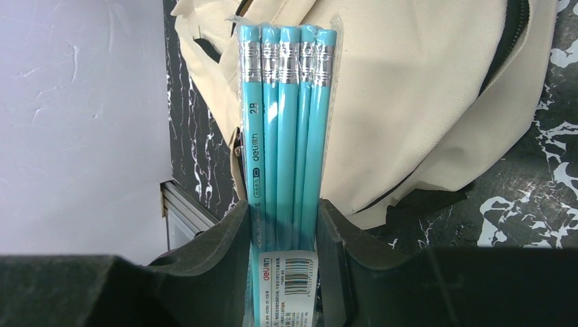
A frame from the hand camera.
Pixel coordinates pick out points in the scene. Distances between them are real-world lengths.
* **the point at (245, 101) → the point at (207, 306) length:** 7.4 cm
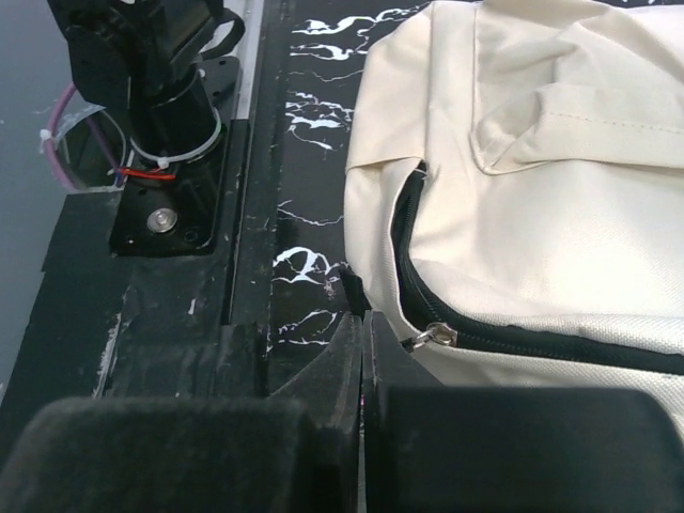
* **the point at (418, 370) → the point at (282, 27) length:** 42.8 cm
